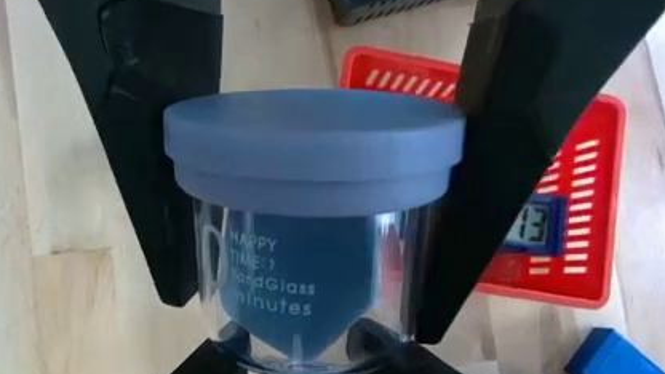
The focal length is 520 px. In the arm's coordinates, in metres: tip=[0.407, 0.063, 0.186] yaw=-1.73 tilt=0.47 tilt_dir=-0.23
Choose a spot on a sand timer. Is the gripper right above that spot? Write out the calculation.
Sand timer: at (309, 280)
Spot straight below the gripper: (309, 348)
Gap right in the picture ≈ -0.005 m
Gap up in the picture ≈ 0.011 m
Picture right, in the arm's axes = (cos(yaw), sin(yaw)) = (cos(-1.73), sin(-1.73)) = (-0.159, -0.987)
Picture up, in the arm's axes = (-sin(yaw), cos(yaw)) = (0.987, -0.159)
Move = gap right × picture right + gap up × picture up = -0.005 × (-0.159, -0.987) + 0.011 × (0.987, -0.159) = (0.012, 0.003) m
New position = tip + move = (0.407, 0.063) + (0.012, 0.003) = (0.419, 0.066) m
Distance to move = √(0.012² + 0.003²) = 0.012 m
Lined up (within 0.02 m)? 0.012 < 0.02, so yes
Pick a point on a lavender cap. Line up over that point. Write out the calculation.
Lavender cap: at (309, 144)
Spot straight below the gripper: (309, 348)
Gap right in the picture ≈ -0.007 m
Gap up in the picture ≈ 0.026 m
Picture right, in the arm's axes = (cos(yaw), sin(yaw)) = (cos(-1.73), sin(-1.73)) = (-0.159, -0.987)
Picture up, in the arm's axes = (-sin(yaw), cos(yaw)) = (0.987, -0.159)
Move = gap right × picture right + gap up × picture up = -0.007 × (-0.159, -0.987) + 0.026 × (0.987, -0.159) = (0.027, 0.003) m
New position = tip + move = (0.407, 0.063) + (0.027, 0.003) = (0.434, 0.066) m
Distance to move = √(0.027² + 0.003²) = 0.027 m
Lined up before moving (within 0.02 m)? 0.027 ≥ 0.02, so no
